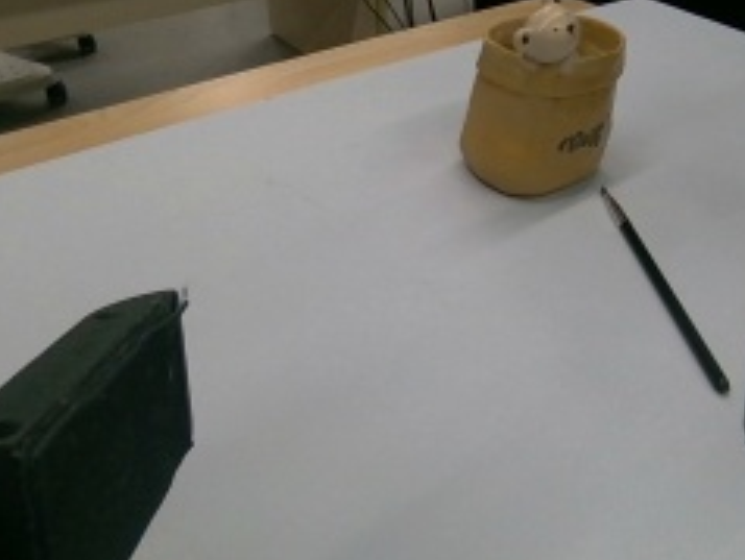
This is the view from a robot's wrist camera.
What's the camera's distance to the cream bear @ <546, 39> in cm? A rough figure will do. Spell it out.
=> thirty-two centimetres
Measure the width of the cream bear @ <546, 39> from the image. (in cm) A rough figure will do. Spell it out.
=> three centimetres
